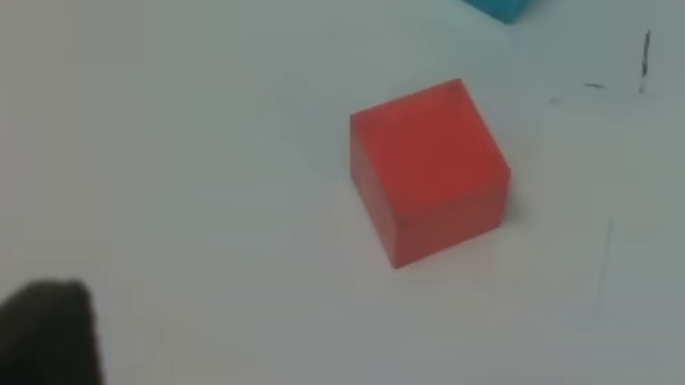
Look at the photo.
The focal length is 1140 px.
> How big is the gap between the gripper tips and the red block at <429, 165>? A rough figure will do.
24 centimeters in a straight line.
